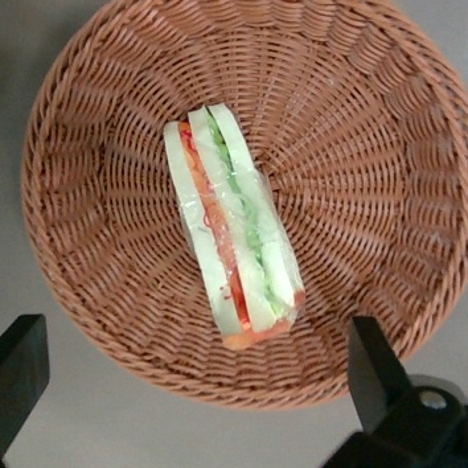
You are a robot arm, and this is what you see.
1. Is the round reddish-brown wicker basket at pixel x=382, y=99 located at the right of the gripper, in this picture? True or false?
True
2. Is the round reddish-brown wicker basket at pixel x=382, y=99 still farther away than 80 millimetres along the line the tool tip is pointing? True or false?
True
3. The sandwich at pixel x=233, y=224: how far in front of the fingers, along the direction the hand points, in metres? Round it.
0.12 metres
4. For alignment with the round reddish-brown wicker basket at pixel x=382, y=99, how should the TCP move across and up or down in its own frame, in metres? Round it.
Right: 0.11 metres, up: 0.06 metres
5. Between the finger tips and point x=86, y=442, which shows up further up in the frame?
The finger tips
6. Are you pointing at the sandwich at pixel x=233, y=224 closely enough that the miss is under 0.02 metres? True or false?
True
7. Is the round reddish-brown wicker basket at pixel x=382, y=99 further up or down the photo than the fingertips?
Up
